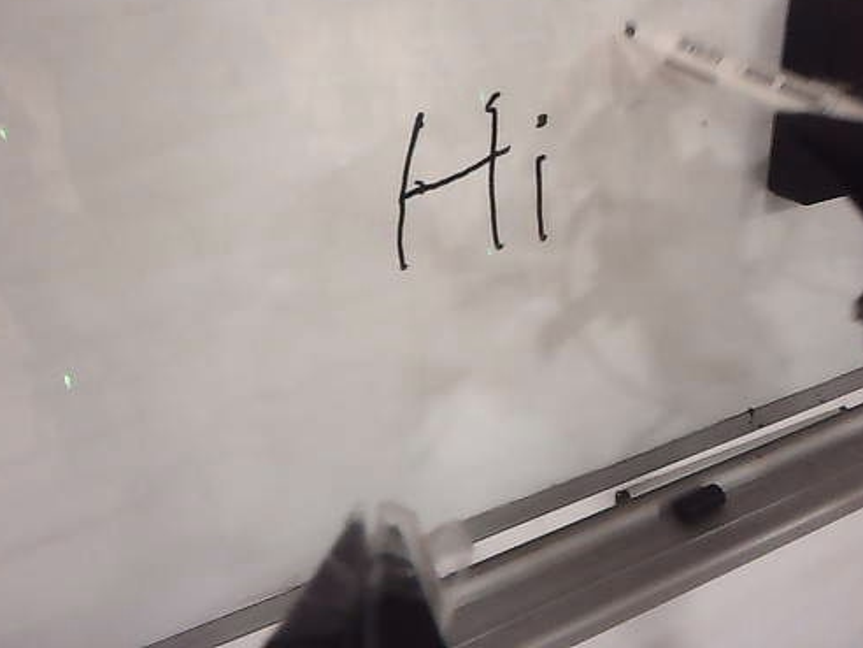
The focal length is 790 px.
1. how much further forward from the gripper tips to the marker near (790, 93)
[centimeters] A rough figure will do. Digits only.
25
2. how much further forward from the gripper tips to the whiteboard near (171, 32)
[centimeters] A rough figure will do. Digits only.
24
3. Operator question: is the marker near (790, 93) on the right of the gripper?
yes
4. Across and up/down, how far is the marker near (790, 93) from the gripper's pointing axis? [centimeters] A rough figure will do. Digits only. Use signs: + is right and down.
(15, 3)
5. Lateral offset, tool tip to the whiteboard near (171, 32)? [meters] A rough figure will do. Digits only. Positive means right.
-0.10
